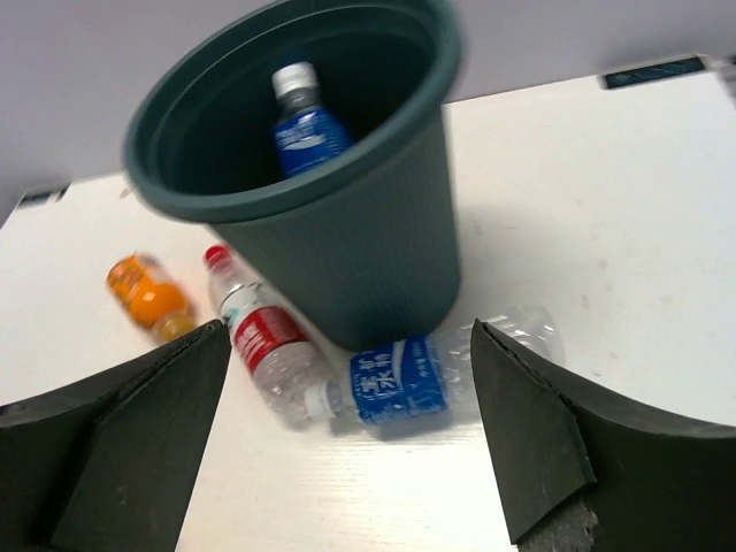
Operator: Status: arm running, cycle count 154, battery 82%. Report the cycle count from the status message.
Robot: The cycle count is 154.
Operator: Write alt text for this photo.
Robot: Plastic bottles lie on a white surface around a dark bin with another bottle inside, seen between two black gripper fingers.
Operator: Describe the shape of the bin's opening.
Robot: The opening is round, looking like an oval from this angle, with a thick rolled rim.
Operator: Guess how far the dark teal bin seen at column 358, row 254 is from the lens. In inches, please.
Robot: 11.5
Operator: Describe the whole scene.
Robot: A dark teal bin stands on a white surface with a blue-labelled bottle inside it. Three more bottles lie around it: one with an orange label, one with a red label and cap, and one with a blue label and white cap. Two black gripper fingers reach in from the bottom of the view.
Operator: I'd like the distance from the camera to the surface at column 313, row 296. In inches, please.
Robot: 13.4
